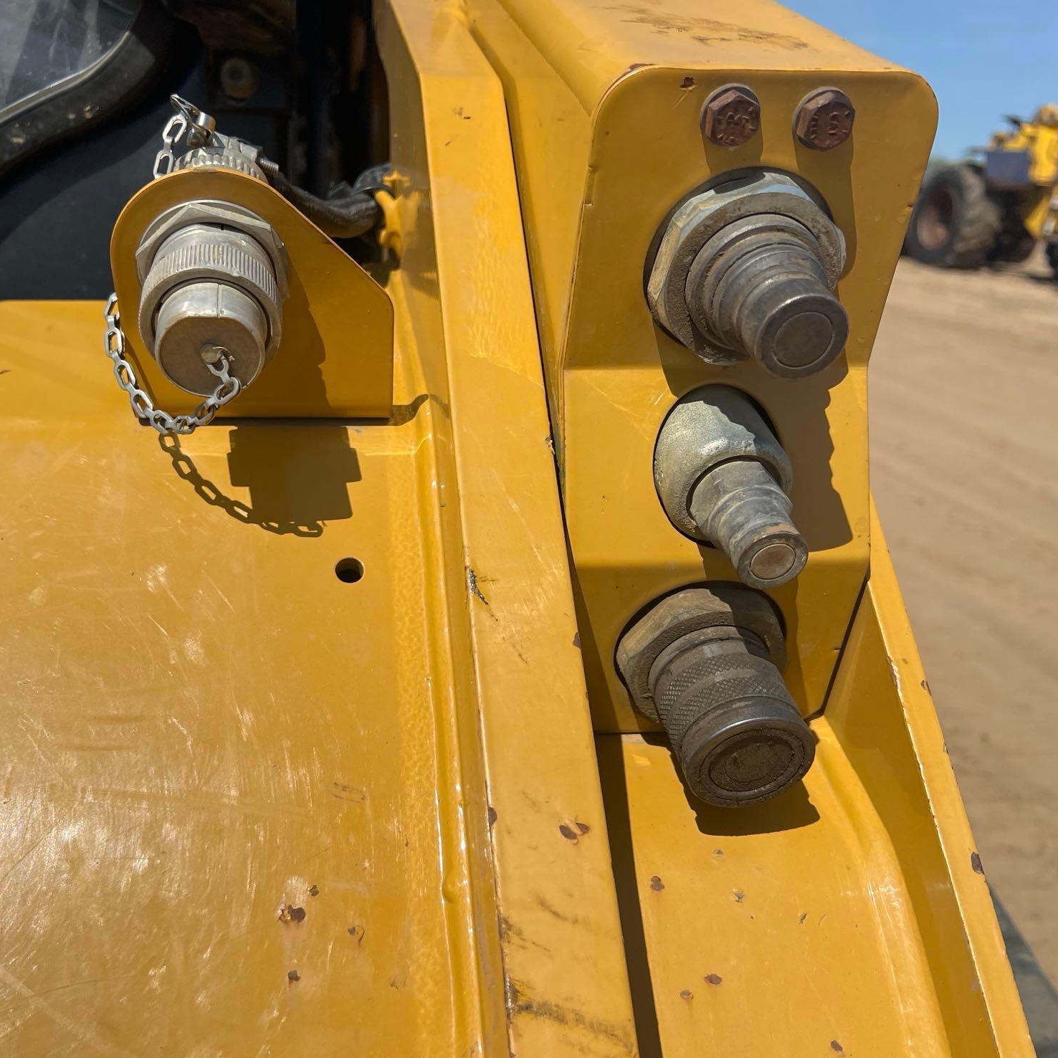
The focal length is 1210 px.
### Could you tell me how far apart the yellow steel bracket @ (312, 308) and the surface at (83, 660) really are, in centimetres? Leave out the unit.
15.0

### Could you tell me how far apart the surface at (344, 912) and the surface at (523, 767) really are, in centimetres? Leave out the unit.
7.1

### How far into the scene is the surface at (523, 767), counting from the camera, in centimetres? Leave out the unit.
36.5

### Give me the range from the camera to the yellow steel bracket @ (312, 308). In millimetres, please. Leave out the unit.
443

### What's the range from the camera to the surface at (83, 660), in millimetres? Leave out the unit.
403

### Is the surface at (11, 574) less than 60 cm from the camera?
Yes

